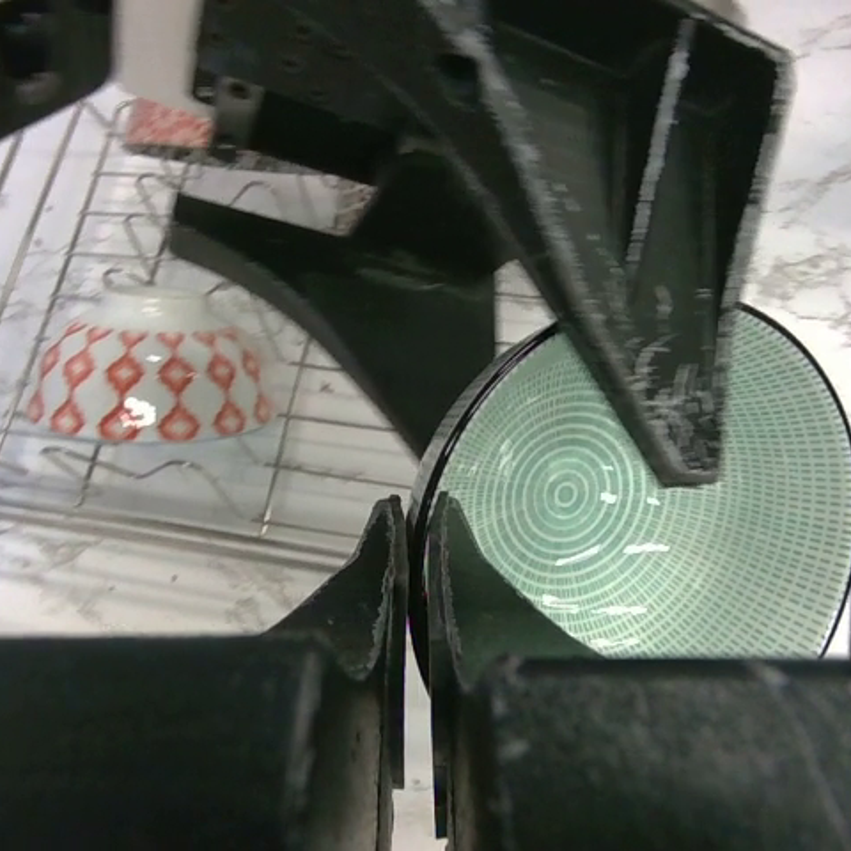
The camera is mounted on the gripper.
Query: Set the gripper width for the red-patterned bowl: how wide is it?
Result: 9.8 cm wide.
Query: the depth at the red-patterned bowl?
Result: 29.3 cm.
